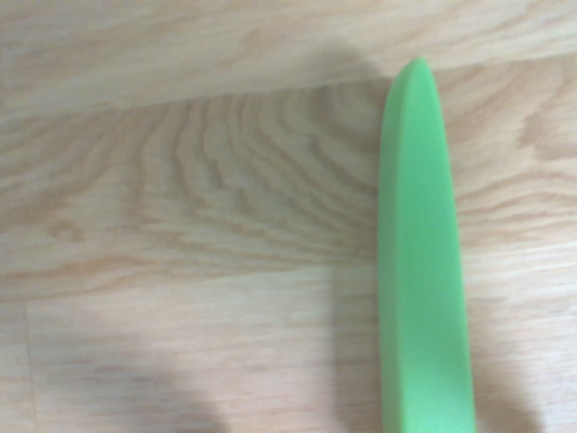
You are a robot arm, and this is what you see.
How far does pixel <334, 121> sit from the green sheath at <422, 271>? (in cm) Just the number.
4.9
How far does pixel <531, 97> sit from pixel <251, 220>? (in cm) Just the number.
8.4
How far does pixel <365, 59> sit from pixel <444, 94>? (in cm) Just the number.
2.4
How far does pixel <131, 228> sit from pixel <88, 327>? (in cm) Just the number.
2.9
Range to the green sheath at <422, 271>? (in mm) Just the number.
129
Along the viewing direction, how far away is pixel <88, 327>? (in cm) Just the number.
15.0
